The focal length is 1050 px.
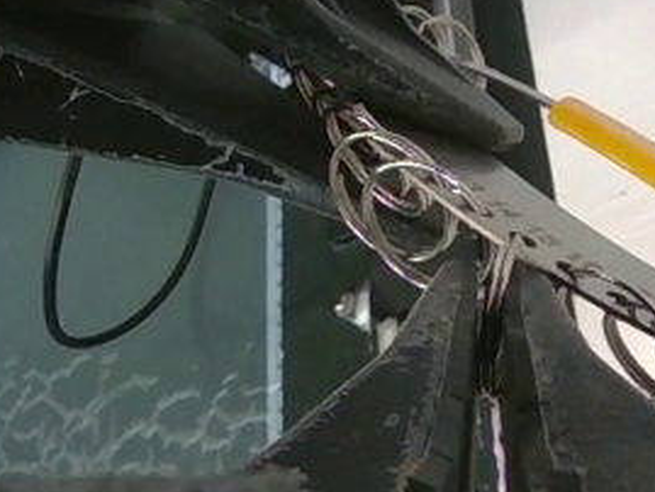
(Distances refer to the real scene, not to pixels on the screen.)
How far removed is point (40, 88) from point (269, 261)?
14.98 inches

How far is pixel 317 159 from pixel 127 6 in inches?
1.58

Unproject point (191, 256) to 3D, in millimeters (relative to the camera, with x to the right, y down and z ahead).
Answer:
(-70, 5, 580)

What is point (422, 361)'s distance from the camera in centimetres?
10.4

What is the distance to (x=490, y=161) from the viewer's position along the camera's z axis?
0.176 metres

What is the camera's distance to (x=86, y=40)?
16.4 centimetres

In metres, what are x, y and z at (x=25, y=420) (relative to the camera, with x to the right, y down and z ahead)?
(-0.173, 0.101, 0.663)

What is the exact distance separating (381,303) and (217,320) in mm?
115

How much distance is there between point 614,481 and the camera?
0.075 m

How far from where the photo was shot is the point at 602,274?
15.9 centimetres

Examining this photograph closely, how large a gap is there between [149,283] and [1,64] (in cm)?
46.1

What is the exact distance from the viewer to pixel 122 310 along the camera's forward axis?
626mm

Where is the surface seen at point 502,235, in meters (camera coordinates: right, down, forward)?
(0.027, -0.002, 0.159)

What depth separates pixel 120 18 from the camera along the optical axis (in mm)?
174

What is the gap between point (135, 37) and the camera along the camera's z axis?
0.172m

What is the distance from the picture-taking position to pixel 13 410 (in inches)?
26.65
